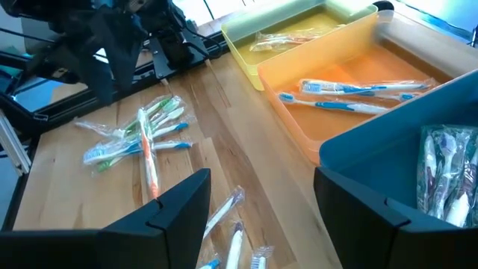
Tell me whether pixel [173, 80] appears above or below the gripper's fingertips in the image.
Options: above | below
above

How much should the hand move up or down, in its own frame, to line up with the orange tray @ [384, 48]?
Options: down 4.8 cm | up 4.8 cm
up 4.8 cm

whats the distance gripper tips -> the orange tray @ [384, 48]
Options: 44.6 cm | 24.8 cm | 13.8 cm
44.6 cm

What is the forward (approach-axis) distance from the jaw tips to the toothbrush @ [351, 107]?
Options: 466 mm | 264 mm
264 mm

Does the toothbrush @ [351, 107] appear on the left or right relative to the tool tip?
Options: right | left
right

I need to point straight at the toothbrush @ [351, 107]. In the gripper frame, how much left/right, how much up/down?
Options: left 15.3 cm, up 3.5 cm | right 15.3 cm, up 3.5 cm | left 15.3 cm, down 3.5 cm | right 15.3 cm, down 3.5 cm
right 15.3 cm, down 3.5 cm

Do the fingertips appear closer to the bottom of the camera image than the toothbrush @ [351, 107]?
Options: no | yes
yes

